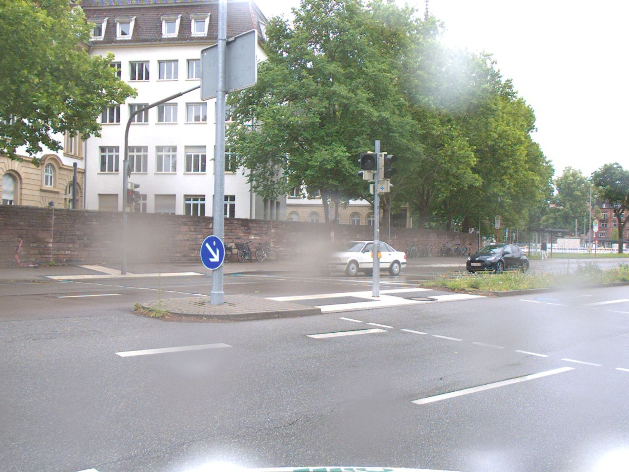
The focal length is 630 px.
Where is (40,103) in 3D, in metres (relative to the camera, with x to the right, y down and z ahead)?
(-8.53, -3.94, 19.67)

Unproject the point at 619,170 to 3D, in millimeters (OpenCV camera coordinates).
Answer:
(36649, -7433, 76500)

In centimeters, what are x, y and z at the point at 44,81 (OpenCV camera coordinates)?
(-968, -526, 2263)

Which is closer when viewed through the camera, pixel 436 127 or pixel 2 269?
pixel 2 269

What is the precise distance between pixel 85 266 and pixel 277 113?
15.6m

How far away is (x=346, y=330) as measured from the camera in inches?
385

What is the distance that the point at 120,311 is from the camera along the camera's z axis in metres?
10.9

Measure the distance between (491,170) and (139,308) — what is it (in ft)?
132

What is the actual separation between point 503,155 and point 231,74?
36160 millimetres

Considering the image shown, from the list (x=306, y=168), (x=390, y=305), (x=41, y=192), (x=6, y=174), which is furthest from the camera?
(x=41, y=192)

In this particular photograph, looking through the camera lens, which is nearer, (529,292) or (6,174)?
(529,292)

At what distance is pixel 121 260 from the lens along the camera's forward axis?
28369 millimetres

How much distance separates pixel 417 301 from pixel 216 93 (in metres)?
5.94

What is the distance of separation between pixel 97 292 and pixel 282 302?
18.0ft

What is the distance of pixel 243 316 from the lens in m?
11.3

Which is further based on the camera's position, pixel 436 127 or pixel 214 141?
pixel 214 141

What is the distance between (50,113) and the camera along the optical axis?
66.4 ft

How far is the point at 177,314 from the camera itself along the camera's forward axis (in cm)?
1037

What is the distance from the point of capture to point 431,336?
31.6 feet

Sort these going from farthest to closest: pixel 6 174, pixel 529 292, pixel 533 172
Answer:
pixel 533 172 > pixel 6 174 > pixel 529 292

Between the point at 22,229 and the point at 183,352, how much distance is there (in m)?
20.1

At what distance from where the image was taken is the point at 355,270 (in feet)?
82.1

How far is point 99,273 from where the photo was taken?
2391 cm
